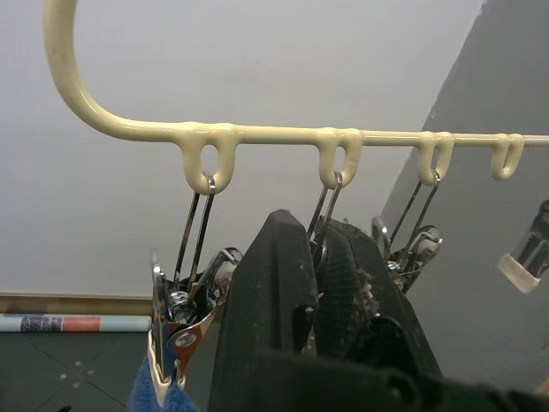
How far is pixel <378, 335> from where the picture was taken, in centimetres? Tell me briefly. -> From where the picture was taken, pixel <378, 335> is about 6.3 cm away.
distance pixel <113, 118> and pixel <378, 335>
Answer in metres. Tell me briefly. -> The actual distance between pixel <113, 118> and pixel <378, 335> is close to 0.087 m.
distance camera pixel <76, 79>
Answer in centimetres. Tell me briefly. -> Pixel <76, 79> lies at roughly 8.8 cm from the camera.
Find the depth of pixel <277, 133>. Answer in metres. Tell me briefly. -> The distance between the lens and pixel <277, 133> is 0.122 m.
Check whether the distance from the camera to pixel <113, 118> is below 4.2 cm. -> No.
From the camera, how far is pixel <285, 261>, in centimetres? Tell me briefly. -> From where the picture was taken, pixel <285, 261> is about 7.0 cm away.
